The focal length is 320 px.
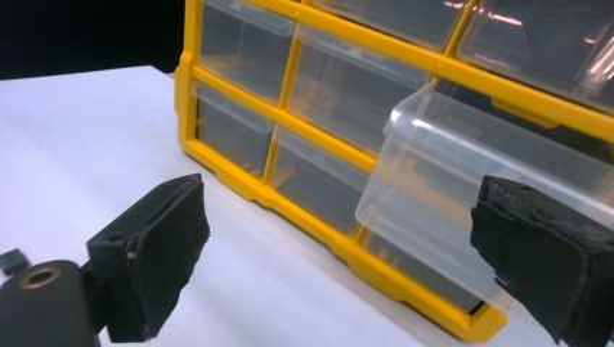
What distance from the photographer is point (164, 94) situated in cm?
53.1

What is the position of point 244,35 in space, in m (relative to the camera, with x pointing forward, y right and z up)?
(0.303, -0.060, 0.133)

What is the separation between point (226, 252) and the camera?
0.30m

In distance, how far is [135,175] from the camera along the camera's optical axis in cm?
35.8

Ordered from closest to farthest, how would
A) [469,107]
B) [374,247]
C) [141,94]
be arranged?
[469,107]
[374,247]
[141,94]

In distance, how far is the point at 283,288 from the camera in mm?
285

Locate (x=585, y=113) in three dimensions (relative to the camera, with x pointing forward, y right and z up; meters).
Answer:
(0.183, 0.164, 0.035)

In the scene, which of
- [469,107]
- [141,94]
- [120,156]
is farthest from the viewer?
[141,94]

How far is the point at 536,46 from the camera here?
191mm

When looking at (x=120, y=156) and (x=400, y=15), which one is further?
(x=120, y=156)

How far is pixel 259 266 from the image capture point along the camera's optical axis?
0.30 meters

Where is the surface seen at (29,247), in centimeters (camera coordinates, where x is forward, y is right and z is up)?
(25.9, -22.9, -6.2)

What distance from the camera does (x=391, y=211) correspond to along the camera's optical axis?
190 mm

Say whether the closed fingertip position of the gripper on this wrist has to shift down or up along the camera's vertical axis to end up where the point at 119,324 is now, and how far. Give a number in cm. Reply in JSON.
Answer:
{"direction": "down", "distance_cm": 2.5}

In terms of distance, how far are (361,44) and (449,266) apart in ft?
0.55

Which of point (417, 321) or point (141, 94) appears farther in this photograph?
point (141, 94)

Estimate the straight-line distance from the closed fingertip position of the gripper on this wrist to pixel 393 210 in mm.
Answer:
90

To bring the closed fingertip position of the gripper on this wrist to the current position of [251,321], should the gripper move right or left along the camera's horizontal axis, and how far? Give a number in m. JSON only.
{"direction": "left", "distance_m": 0.053}

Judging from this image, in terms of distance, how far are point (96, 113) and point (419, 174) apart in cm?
45.4

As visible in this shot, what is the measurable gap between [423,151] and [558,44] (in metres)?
0.11

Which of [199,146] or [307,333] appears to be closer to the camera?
[307,333]

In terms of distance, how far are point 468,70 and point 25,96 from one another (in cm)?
54.8

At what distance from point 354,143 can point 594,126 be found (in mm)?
159

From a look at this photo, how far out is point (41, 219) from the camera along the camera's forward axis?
0.929 feet

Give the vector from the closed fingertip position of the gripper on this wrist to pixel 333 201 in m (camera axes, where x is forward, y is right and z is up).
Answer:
(0.202, 0.019, -0.022)

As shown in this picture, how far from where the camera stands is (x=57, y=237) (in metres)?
0.27

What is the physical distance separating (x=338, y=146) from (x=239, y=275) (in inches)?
5.78
